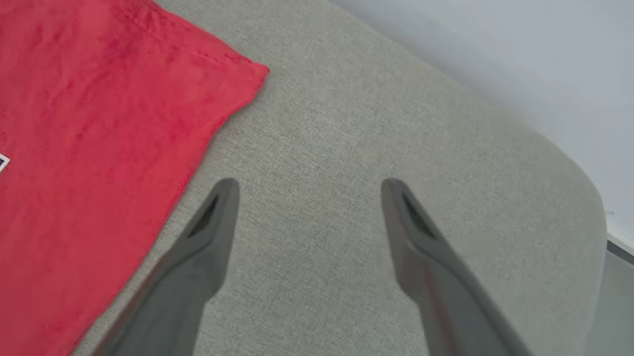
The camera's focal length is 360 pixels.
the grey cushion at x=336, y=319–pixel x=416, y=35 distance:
37.9 cm
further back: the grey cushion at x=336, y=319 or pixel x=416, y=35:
pixel x=416, y=35
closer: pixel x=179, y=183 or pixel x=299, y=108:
pixel x=179, y=183
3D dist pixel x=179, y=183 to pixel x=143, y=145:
3.6 cm
